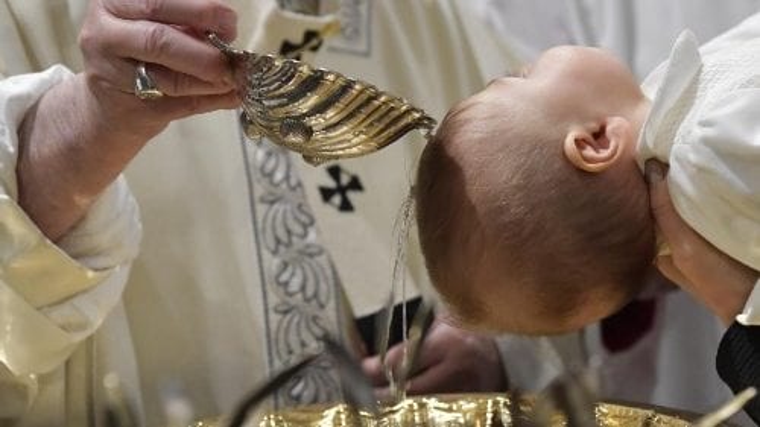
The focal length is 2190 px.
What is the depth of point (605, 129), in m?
1.212
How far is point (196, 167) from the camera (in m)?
1.550
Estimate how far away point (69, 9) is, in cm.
150.2
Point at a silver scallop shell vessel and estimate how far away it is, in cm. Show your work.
Pixel: (318, 107)
Opposite edges: (212, 43), (427, 134)
Apparent span = sqrt((427 - 212)^2 + (134 - 43)^2) = 233 px
Physical span: about 12.0 cm
Depth = focal length * physical span / apparent span = 2190 * 12.0 / 233 = 112.8 cm
